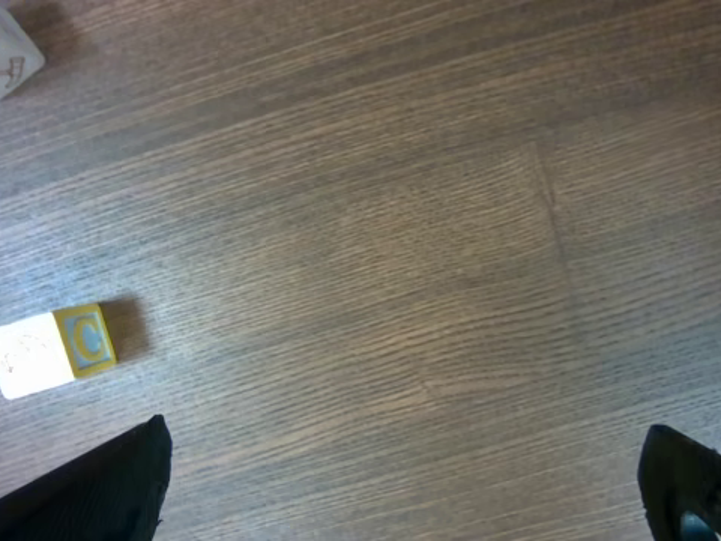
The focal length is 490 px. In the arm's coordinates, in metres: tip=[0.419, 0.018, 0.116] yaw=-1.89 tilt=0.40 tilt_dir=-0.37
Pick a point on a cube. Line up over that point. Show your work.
Cube: at (51, 347)
Where the gripper would land: (400, 338)
Error right in the image ≈ -0.140 m
Error up in the image ≈ 0.000 m
Image right, in the arm's axes = (cos(yaw), sin(yaw)) = (cos(-1.89), sin(-1.89)) = (-0.314, -0.949)
Image up, in the arm's axes = (-sin(yaw), cos(yaw)) = (0.949, -0.314)
Move = error right × image right + error up × image up = -0.140 × (-0.314, -0.949) + 0.000 × (0.949, -0.314) = (0.044, 0.133) m
Goal = tip + move = (0.419, 0.018) + (0.044, 0.133) = (0.463, 0.151) m
Length of the move = √(0.044² + 0.133²) = 0.140 m
Already lined up (within 0.02 m)? 0.140 ≥ 0.02, so no
